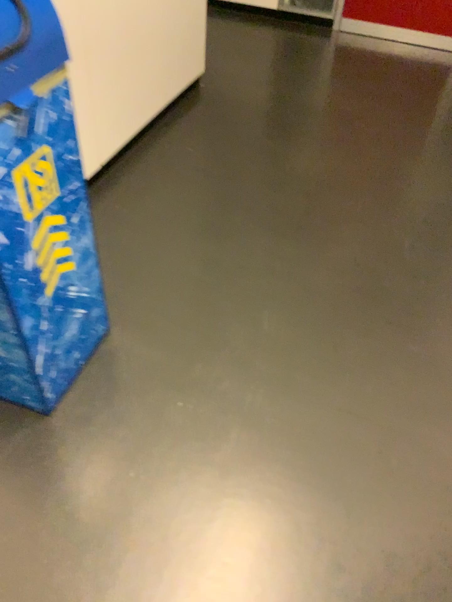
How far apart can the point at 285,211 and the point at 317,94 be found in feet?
4.42

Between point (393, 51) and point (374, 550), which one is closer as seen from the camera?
point (374, 550)

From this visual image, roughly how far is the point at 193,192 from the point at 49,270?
1207 millimetres

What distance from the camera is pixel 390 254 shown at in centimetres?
212

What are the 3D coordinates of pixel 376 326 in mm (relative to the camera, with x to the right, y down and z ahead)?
(546, 116, 1810)

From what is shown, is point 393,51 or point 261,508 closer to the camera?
point 261,508

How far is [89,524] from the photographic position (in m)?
1.26

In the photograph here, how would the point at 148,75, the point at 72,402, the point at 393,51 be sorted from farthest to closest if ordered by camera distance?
the point at 393,51
the point at 148,75
the point at 72,402

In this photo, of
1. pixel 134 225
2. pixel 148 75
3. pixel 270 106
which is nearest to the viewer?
pixel 134 225

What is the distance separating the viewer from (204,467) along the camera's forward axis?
1393 millimetres

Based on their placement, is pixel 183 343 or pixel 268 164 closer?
pixel 183 343

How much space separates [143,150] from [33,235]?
160cm

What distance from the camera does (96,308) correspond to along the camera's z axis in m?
1.58

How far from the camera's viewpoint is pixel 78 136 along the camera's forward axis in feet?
6.88

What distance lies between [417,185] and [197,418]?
1.73 meters

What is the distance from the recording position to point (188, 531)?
1.27 m

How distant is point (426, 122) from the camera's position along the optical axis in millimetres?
3033

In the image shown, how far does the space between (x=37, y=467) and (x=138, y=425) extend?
291 millimetres

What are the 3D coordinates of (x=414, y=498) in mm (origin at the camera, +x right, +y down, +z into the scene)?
(513, 554, 1363)

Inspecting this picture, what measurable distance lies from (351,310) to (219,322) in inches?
19.5

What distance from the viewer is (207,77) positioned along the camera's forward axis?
334cm

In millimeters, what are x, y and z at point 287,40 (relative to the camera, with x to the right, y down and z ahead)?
(484, -1986, 3914)

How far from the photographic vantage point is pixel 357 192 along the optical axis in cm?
244
